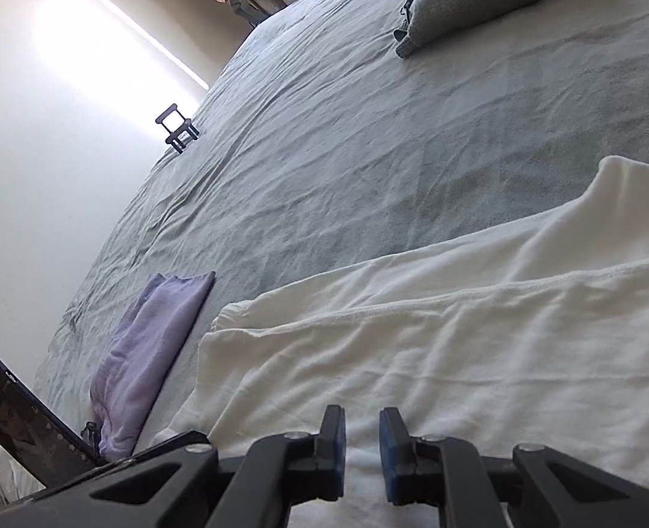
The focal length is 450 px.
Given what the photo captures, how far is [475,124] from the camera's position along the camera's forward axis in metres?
0.26

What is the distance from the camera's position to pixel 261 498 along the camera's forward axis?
0.07 m

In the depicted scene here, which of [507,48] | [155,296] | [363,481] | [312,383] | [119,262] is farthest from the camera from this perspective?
[119,262]

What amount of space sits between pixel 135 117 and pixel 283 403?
6.743ft

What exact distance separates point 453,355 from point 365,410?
1.76 inches

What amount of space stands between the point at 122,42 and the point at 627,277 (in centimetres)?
240.1

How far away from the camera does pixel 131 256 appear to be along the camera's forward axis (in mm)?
754

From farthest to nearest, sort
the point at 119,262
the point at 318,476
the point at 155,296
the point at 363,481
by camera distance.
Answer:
1. the point at 119,262
2. the point at 155,296
3. the point at 363,481
4. the point at 318,476

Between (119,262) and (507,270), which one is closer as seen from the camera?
(507,270)

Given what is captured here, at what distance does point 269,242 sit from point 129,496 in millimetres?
300

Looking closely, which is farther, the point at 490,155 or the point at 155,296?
the point at 155,296

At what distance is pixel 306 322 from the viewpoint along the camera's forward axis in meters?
0.24

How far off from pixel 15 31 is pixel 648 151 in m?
2.30

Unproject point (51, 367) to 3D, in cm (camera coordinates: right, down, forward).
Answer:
(-54.7, 19.0, 75.8)

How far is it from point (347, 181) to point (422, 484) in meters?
0.28

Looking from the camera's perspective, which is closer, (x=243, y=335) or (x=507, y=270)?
(x=507, y=270)

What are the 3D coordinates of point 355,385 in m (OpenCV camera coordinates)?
(0.014, 0.054, 0.196)

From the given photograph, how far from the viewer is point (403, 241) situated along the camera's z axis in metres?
0.25

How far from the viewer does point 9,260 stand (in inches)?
55.40

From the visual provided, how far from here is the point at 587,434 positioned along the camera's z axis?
0.11m

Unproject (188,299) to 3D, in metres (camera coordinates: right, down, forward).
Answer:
(-0.120, 0.029, 0.384)

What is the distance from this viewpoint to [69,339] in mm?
788

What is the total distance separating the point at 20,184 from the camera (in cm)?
148.4
